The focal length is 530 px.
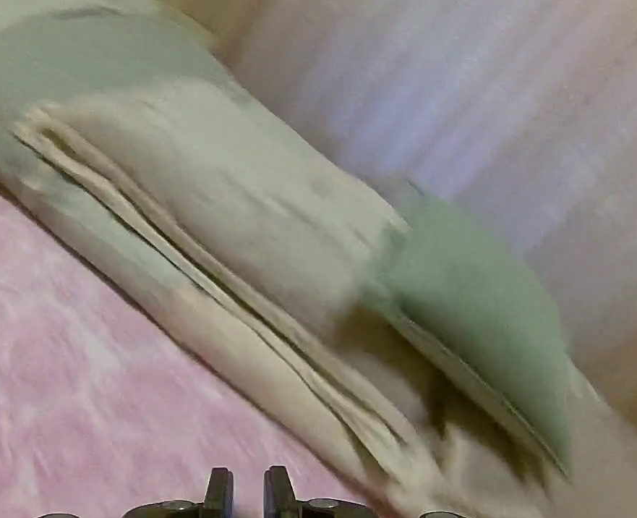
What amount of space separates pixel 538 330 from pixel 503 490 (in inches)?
9.50

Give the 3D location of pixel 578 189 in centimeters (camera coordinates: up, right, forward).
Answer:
(20.6, 69.6, 130.3)

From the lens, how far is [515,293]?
0.673 meters

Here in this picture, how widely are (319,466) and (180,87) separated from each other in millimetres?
584

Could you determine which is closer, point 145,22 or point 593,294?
point 145,22

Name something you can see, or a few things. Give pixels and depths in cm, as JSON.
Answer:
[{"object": "grey-green pillow", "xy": [476, 312], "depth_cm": 61.4}]

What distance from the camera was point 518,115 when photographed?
1293 mm

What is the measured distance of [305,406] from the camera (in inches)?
24.49

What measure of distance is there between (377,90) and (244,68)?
1.272 ft

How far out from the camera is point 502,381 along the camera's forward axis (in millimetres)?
594

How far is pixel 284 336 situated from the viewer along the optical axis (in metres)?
0.658

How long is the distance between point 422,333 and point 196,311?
0.895ft

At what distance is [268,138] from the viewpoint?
32.44 inches

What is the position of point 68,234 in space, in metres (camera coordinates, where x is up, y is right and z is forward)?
(0.040, -0.316, 0.628)

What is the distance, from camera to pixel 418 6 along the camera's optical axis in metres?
1.276

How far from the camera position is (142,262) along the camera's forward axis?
63.0 cm

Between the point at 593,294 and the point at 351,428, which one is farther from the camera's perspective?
the point at 593,294

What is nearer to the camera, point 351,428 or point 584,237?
point 351,428
